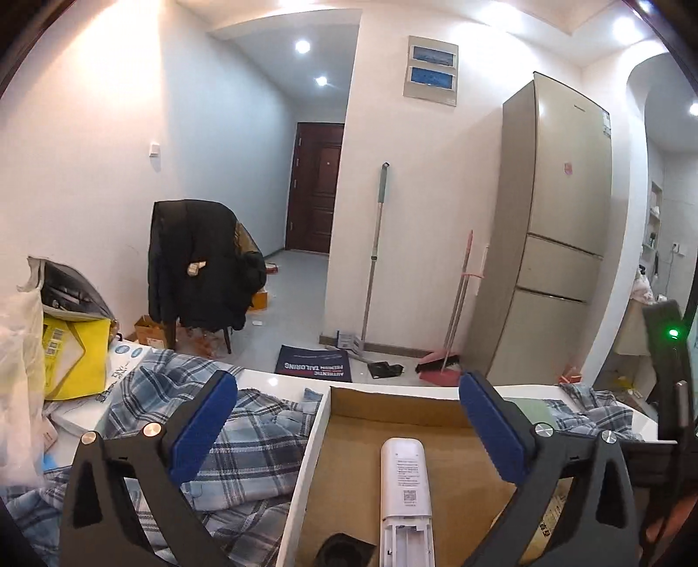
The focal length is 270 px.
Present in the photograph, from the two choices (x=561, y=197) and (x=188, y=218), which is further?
(x=188, y=218)

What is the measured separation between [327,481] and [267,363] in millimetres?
1398

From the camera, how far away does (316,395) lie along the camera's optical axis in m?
0.289

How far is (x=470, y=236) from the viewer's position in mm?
1252

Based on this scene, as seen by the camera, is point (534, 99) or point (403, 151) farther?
point (403, 151)

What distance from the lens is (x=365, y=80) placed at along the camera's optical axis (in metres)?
1.220

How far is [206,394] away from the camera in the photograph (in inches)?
3.22

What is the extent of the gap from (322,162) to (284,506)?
4.257 meters

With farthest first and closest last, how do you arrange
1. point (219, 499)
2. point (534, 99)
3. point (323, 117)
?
point (323, 117) → point (534, 99) → point (219, 499)

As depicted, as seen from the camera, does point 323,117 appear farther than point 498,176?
Yes

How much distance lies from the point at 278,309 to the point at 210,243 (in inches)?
44.09

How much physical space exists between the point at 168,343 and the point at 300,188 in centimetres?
330.2

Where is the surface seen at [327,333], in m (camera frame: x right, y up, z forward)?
(-0.139, -0.254, 1.757)

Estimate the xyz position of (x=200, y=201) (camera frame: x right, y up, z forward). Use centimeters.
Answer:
(-73.9, 46.4, 113.2)

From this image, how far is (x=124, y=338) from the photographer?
1290mm

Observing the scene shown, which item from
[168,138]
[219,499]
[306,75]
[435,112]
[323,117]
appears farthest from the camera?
[323,117]

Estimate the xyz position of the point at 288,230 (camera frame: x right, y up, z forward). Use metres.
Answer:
(-0.979, 1.033, 4.205)

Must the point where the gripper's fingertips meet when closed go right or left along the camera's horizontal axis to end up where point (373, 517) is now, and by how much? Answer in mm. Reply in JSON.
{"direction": "right", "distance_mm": 19}

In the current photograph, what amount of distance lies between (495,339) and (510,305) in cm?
20.4

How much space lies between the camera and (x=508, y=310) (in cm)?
108.4

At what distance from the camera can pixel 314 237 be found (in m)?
4.156

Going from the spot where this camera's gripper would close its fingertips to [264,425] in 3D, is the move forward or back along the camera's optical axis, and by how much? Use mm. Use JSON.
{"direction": "forward", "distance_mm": 80}

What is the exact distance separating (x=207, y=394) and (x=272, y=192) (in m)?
3.777

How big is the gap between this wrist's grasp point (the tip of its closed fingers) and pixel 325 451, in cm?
13.4

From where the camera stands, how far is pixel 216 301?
1182 mm

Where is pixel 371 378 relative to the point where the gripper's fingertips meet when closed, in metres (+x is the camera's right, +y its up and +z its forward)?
(0.127, -0.445, 1.344)

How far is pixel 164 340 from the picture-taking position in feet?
4.323
